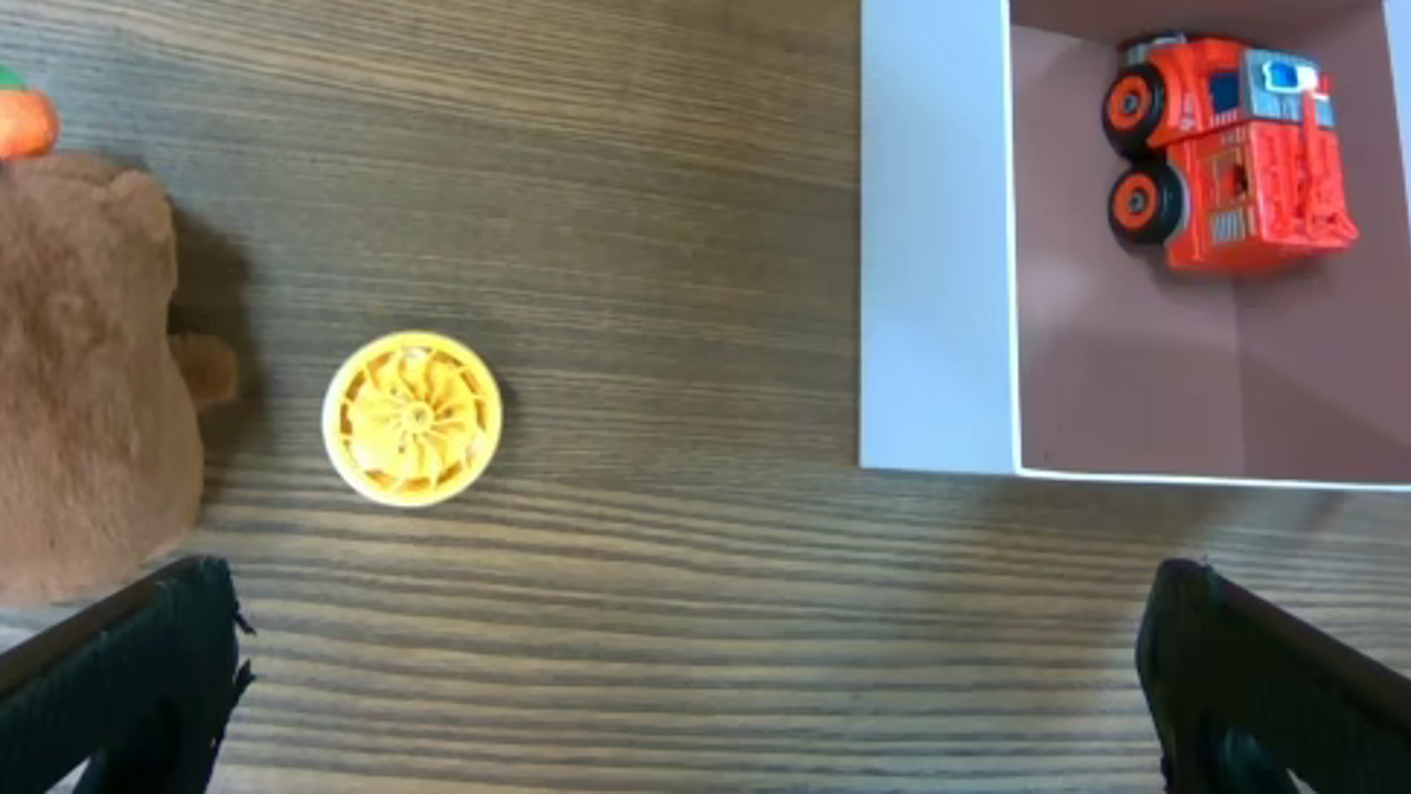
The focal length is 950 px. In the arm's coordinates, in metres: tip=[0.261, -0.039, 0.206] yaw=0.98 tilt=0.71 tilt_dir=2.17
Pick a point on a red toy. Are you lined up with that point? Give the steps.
Red toy: pixel (1220, 109)
Where the gripper would land, going straight down: (480, 502)
Gap right in the picture ≈ 0.263 m
Gap up in the picture ≈ 0.147 m
Picture right, in the arm's axes = (cos(yaw), sin(yaw)) = (cos(0.98), sin(0.98)) = (0.557, 0.830)
Picture up, in the arm's axes = (-sin(yaw), cos(yaw)) = (-0.830, 0.557)
Move = gap right · picture right + gap up · picture up = 0.263 · (0.557, 0.830) + 0.147 · (-0.830, 0.557) = (0.024, 0.300) m
New position = tip + move = (0.261, -0.039) + (0.024, 0.300) = (0.285, 0.261) m
Length of the move = √(0.024² + 0.300²) = 0.301 m
Lined up (within 0.02 m)? 0.301 ≥ 0.02, so no
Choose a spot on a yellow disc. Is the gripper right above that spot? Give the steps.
Yellow disc: pixel (411, 399)
Where the gripper would land, going straight down: (480, 502)
Gap right in the picture ≈ -0.024 m
Gap up in the picture ≈ 0.031 m
Picture right, in the arm's axes = (cos(yaw), sin(yaw)) = (cos(0.98), sin(0.98)) = (0.557, 0.830)
Picture up, in the arm's axes = (-sin(yaw), cos(yaw)) = (-0.830, 0.557)
Move = gap right · picture right + gap up · picture up = -0.024 · (0.557, 0.830) + 0.031 · (-0.830, 0.557) = (-0.039, -0.003) m
New position = tip + move = (0.261, -0.039) + (-0.039, -0.003) = (0.222, -0.042) m
Length of the move = √((-0.039)² + (-0.003)²) = 0.039 m
Lined up (within 0.02 m)? 0.039 ≥ 0.02, so no
